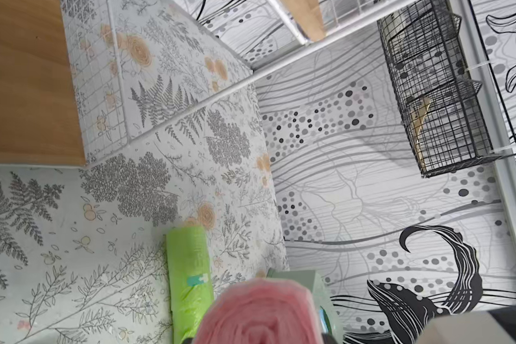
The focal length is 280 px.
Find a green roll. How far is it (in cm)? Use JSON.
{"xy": [188, 258], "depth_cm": 33.4}
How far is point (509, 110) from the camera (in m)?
0.514
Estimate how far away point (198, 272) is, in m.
0.333
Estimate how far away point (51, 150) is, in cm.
24.6
